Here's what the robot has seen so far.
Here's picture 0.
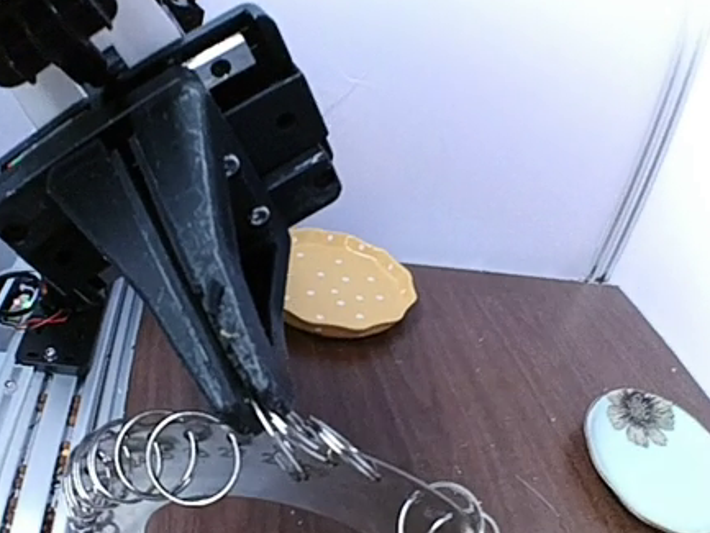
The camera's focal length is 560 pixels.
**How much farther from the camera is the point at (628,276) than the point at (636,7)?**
6.4 inches

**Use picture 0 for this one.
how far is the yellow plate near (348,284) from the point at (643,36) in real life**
22.0 inches

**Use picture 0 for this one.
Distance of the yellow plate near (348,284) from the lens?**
24.9 inches

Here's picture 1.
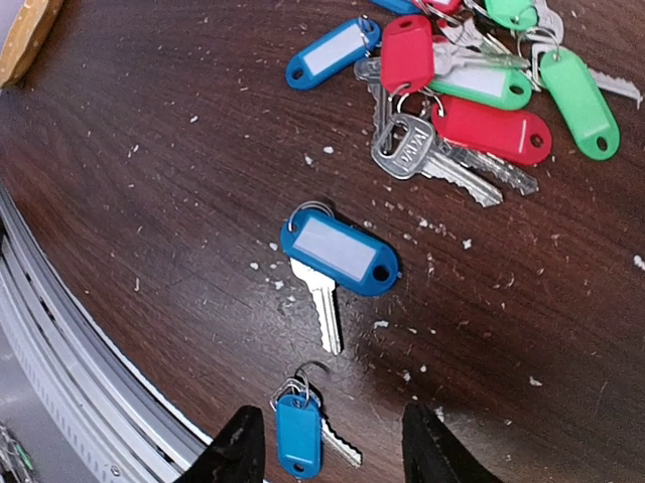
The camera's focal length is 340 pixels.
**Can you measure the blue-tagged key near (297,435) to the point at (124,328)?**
5.1 inches

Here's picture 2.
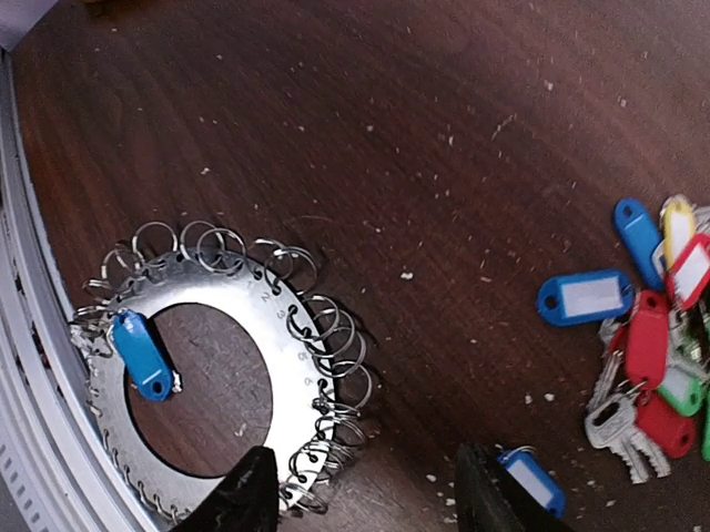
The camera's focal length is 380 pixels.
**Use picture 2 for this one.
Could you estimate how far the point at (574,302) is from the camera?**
5.7 inches

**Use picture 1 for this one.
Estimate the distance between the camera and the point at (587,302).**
4.1 inches

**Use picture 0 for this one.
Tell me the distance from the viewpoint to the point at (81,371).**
17.0 inches

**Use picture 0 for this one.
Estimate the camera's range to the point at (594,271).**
35.3 inches

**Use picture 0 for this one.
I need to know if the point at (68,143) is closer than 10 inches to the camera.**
yes

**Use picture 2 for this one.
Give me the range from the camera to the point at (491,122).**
6.7 inches

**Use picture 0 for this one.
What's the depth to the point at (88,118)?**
5.3 inches

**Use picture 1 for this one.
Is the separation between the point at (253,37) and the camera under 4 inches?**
no

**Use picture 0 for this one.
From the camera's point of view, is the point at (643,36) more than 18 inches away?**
yes

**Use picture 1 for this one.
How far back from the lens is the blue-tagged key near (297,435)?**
5.5 inches

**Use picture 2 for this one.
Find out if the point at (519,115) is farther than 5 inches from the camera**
yes

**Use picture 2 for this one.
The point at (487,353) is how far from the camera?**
5.9 inches

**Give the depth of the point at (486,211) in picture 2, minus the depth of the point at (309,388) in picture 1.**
0.8 inches

